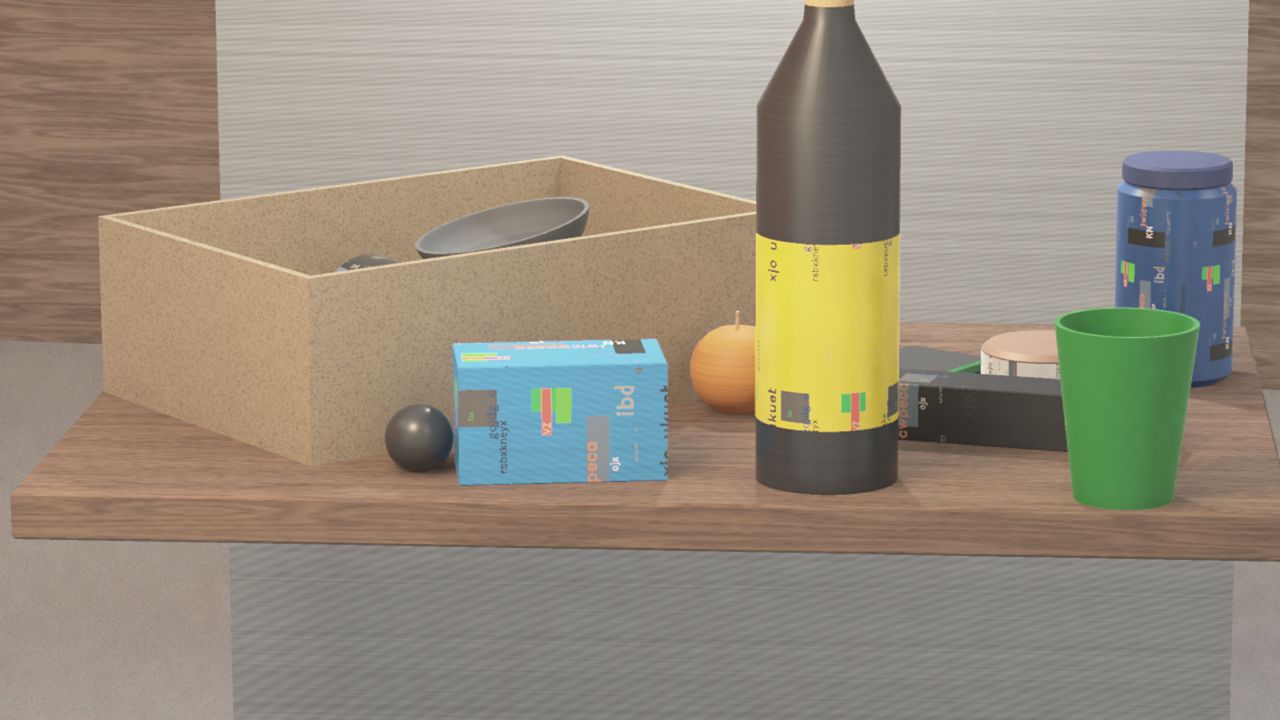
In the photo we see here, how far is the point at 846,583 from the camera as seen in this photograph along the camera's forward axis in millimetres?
3496

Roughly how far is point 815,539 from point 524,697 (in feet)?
3.00

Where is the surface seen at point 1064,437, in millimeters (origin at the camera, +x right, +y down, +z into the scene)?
(268, 49, 2785)

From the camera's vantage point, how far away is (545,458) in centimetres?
270.8

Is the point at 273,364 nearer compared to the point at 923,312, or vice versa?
the point at 273,364

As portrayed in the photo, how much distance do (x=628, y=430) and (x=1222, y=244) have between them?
0.48 m

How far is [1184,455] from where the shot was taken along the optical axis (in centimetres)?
277.8

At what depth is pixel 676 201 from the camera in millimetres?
3042

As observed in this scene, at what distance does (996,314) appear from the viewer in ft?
11.28

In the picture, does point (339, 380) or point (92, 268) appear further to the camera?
point (92, 268)

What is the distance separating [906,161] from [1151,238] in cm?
50.5

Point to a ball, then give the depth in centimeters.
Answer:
(418, 438), 271.8 centimeters

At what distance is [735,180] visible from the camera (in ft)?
11.26

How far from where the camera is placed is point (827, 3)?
2.65m

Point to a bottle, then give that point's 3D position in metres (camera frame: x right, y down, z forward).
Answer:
(827, 263), at (0.113, -0.058, 2.651)

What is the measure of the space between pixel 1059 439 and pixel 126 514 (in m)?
0.59

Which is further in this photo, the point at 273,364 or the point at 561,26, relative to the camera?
the point at 561,26

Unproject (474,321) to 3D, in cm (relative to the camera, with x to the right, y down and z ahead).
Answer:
(-10.6, -2.5, 281.3)

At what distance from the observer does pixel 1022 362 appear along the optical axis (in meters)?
2.90
